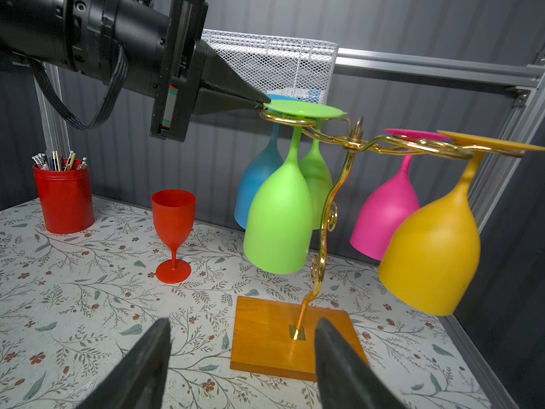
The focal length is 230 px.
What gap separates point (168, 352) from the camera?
8.9cm

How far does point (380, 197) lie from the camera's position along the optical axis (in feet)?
1.157

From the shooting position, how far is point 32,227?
510mm

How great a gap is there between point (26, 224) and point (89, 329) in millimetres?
405

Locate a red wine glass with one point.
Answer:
(173, 219)

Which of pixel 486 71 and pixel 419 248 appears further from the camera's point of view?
pixel 486 71

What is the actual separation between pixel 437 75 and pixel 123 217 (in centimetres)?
82.8

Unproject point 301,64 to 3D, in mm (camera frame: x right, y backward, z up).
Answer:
(55, -456, 257)

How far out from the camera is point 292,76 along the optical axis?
471 millimetres

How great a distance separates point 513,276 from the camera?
19.64 inches

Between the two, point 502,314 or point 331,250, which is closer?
point 502,314

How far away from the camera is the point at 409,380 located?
394mm

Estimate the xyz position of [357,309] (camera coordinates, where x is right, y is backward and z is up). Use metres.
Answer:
(0.170, -0.504, -0.203)

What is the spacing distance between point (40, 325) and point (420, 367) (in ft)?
2.037

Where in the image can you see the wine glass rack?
(268, 336)

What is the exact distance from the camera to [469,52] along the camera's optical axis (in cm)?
50.7

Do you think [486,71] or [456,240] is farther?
[486,71]

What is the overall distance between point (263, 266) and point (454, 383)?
38.1 centimetres

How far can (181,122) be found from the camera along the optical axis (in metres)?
0.174
